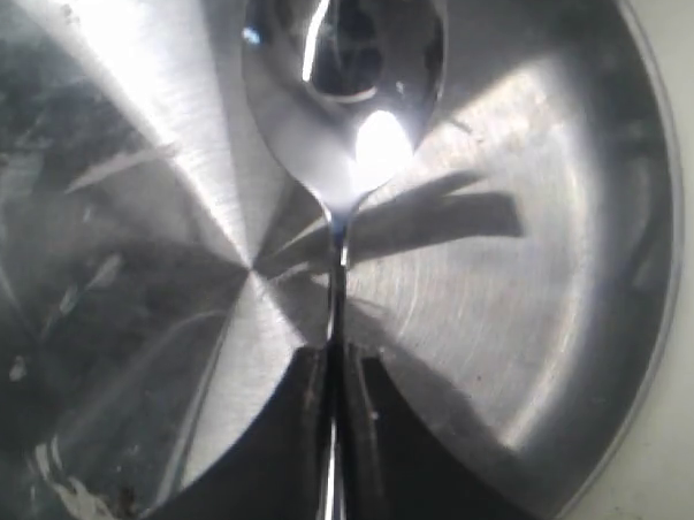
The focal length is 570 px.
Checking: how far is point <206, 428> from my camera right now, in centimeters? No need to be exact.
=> approximately 19 centimeters
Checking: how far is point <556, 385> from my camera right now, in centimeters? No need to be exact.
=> approximately 19 centimeters
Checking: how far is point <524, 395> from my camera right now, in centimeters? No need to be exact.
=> approximately 19 centimeters
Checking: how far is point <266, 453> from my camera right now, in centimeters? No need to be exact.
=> approximately 8 centimeters
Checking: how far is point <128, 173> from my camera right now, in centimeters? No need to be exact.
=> approximately 17 centimeters
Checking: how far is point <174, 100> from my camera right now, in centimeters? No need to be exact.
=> approximately 17 centimeters
